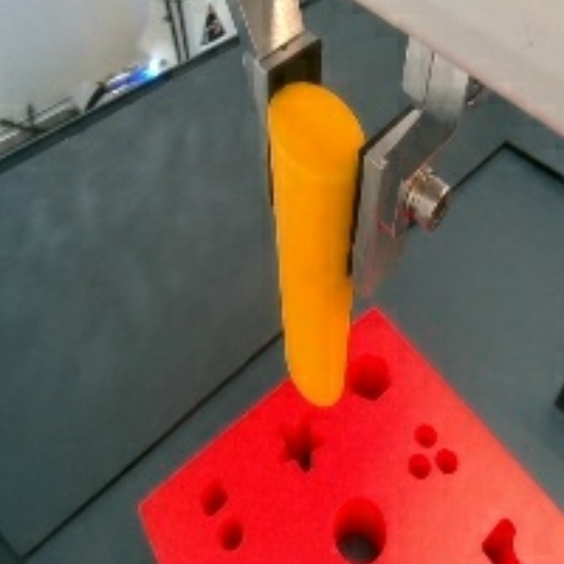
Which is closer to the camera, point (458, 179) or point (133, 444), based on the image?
point (133, 444)

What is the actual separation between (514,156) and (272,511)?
0.480 meters

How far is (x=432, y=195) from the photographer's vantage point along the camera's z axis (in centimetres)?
11.1

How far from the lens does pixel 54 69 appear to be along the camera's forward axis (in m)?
0.807

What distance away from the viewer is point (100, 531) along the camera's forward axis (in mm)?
360

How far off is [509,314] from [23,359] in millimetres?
444

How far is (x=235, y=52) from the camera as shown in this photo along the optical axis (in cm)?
43.8

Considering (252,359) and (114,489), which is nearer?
(114,489)

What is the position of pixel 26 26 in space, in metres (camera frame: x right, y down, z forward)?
(-0.422, -0.316, 0.757)

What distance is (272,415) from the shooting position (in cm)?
34.5

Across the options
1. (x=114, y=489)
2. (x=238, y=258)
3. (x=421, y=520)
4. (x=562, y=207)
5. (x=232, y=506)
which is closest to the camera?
(x=421, y=520)

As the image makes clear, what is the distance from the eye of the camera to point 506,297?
17.68 inches

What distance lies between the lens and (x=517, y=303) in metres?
0.444

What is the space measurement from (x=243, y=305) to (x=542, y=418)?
282 millimetres

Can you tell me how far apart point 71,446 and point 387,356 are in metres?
0.269

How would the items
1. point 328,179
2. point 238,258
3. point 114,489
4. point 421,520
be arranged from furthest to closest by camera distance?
1. point 238,258
2. point 114,489
3. point 421,520
4. point 328,179

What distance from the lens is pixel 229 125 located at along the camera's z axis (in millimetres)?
433

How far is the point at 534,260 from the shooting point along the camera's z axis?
47.2 centimetres

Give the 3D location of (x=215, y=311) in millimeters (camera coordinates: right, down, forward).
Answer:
(-62, 21, 420)

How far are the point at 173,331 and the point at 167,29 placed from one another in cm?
33.2

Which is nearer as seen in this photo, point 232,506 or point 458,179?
point 232,506

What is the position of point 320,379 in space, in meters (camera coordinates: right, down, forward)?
(0.015, 0.030, 0.177)

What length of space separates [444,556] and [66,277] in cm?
32.9
